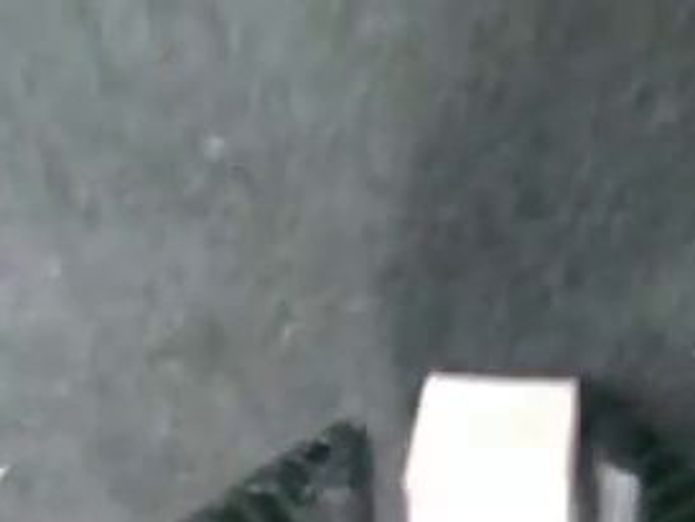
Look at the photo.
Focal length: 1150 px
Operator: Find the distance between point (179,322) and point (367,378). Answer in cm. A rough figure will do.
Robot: Around 2 cm, point to point.
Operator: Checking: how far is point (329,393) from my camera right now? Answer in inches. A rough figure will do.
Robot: Point (329,393) sits about 5 in away.
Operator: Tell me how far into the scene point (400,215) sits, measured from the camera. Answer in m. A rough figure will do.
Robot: Around 0.11 m.
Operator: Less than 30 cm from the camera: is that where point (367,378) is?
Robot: Yes.
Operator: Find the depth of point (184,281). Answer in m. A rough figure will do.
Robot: The depth is 0.12 m.
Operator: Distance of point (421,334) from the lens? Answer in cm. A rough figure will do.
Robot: Estimated at 12 cm.
